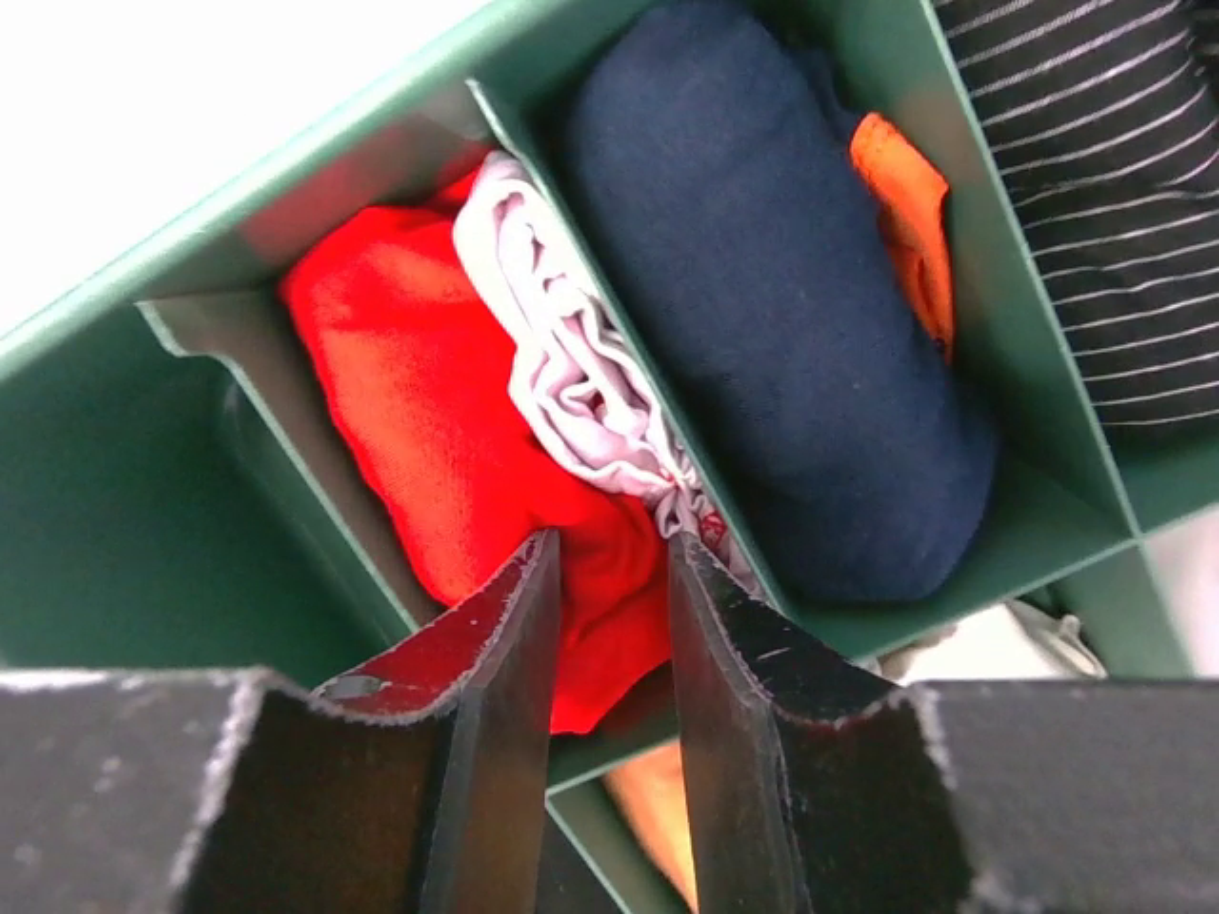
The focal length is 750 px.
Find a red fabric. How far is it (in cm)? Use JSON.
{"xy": [412, 357], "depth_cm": 12.6}
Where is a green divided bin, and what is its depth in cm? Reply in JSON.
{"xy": [193, 518], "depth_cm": 17.3}
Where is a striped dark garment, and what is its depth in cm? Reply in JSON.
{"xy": [1094, 103], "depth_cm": 11.5}
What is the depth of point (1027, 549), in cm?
13.3
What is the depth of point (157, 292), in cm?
10.8
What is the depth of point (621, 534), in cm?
14.3
